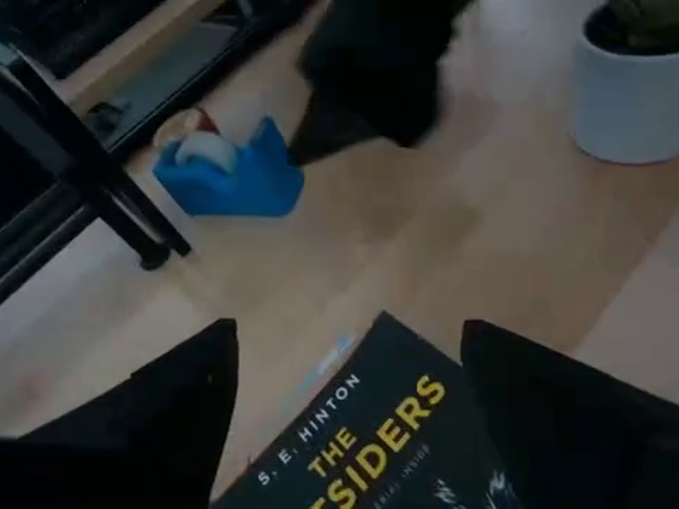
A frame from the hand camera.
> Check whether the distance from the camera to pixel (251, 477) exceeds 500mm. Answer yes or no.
No.
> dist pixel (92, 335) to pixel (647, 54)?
414mm.
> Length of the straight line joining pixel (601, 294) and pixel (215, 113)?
422mm.
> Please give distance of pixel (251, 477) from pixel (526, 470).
165mm.
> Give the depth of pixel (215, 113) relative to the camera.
511mm.
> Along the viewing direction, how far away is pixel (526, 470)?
83mm.
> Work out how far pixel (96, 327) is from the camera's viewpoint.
361mm.
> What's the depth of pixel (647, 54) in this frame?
252mm.
